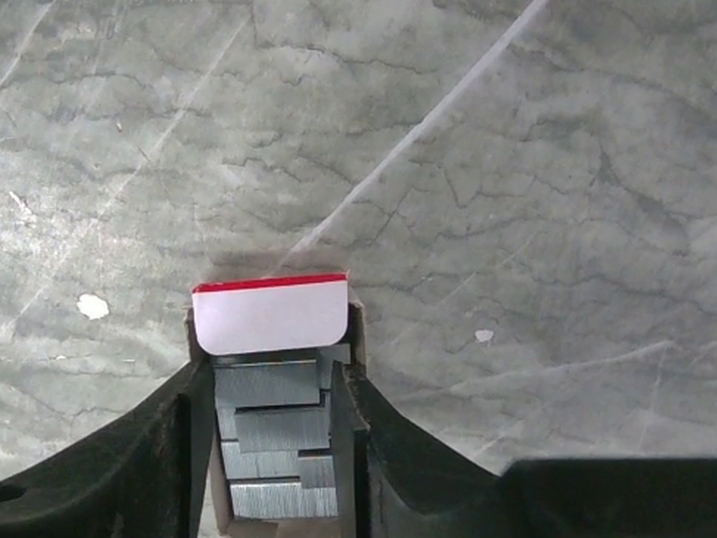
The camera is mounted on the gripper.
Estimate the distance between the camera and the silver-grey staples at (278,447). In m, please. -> 0.160 meters
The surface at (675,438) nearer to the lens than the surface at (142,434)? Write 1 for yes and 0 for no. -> 0
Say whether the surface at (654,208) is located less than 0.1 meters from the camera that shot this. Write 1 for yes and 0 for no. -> 0
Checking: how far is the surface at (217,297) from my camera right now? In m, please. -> 0.135 meters
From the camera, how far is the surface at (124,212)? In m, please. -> 0.146 meters
